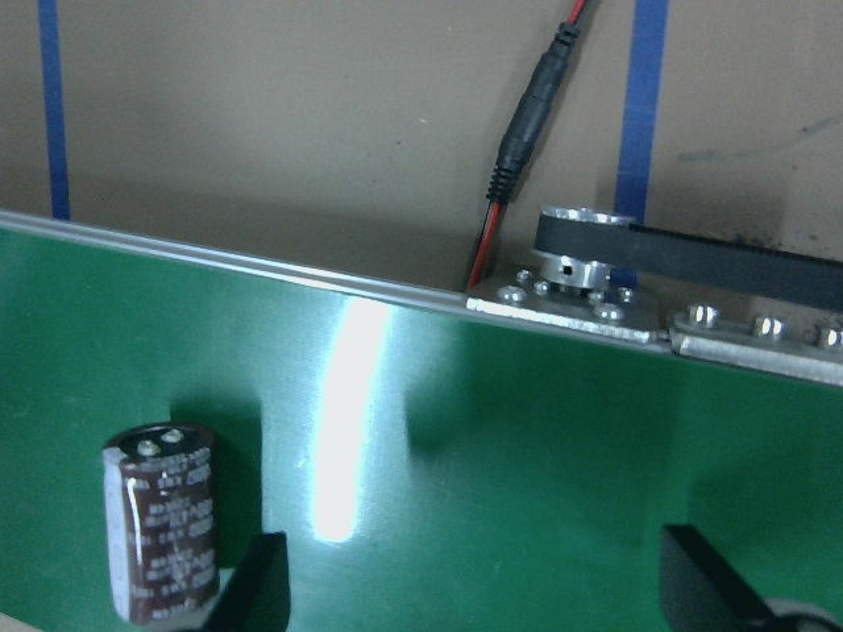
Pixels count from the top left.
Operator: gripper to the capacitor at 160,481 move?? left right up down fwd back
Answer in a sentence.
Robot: Reaching the capacitor at 160,481 means the fingers travel 84 mm to the left, 13 mm up and 7 mm forward.
